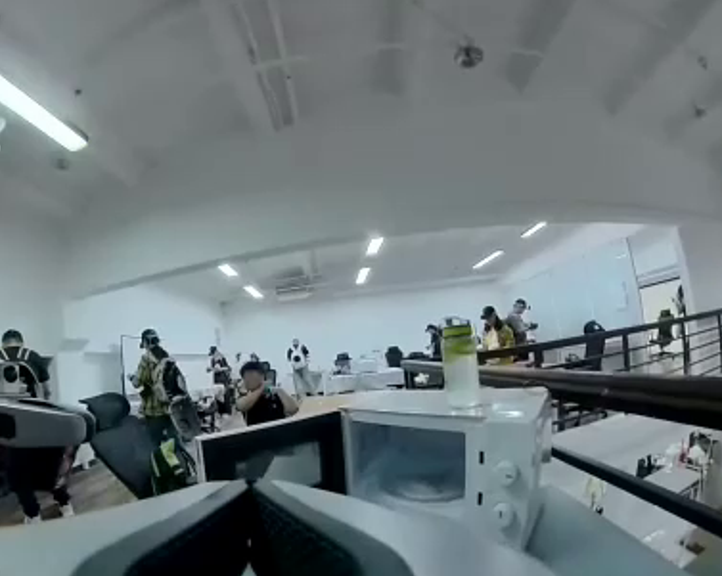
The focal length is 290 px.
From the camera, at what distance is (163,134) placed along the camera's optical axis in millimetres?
2383

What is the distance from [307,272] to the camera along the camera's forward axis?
17.133 feet

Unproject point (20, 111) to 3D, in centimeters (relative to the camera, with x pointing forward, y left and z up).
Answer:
(89.5, 194.8, 131.1)

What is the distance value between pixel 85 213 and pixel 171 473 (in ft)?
11.535

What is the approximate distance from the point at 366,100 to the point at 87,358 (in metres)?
4.532

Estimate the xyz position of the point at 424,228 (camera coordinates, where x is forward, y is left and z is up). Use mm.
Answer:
(2913, -605, 560)

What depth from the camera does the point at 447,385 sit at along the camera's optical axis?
62.1 centimetres

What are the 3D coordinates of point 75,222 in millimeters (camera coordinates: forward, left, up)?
(2455, 3377, 1008)

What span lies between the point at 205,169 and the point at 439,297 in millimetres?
4736

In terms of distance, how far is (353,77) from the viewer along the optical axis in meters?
2.671

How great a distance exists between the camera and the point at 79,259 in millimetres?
2394

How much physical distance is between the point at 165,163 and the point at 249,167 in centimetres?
102.3

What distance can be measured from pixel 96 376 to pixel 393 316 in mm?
5118

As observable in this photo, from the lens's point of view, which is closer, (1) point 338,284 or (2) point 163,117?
(2) point 163,117

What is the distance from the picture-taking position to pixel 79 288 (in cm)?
234.2

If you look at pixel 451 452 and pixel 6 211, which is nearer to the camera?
pixel 451 452

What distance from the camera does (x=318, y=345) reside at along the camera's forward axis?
5.404 meters

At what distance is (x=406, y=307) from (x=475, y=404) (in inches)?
208.02

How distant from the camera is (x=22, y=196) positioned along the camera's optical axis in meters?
1.728

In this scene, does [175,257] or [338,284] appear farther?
[338,284]

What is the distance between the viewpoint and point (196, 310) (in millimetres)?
5259

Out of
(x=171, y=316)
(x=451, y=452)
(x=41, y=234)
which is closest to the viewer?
(x=451, y=452)

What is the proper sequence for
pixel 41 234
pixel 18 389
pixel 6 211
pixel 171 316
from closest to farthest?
pixel 18 389
pixel 6 211
pixel 41 234
pixel 171 316
